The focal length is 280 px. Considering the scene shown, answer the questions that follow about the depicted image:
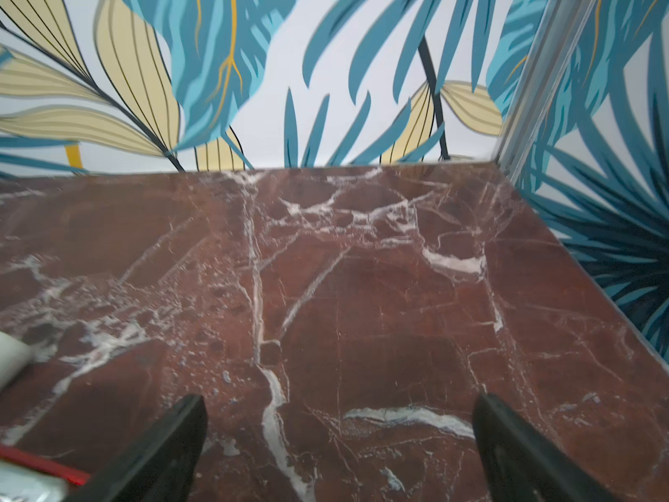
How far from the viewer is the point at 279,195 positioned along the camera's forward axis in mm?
382

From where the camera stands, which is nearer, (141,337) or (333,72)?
(141,337)

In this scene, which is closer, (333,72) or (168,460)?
(168,460)

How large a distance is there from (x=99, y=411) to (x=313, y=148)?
0.380 metres

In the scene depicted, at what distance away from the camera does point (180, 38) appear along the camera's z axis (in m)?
0.351

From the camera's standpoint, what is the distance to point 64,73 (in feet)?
1.202

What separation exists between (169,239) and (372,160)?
0.316 meters

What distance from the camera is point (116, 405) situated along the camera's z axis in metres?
0.208

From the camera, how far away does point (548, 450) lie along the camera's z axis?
68 mm

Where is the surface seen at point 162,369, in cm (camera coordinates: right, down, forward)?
(-13.6, 8.7, 22.6)

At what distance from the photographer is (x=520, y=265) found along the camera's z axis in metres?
0.293

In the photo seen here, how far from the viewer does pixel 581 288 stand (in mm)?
272

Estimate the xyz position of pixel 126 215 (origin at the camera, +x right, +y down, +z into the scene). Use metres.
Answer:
(-0.263, -0.042, 0.359)

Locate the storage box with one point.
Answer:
(8, 450)

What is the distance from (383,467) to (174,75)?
18.39 inches

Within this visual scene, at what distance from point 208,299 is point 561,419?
297 mm

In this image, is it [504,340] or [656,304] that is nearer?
[504,340]

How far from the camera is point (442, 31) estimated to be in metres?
0.362
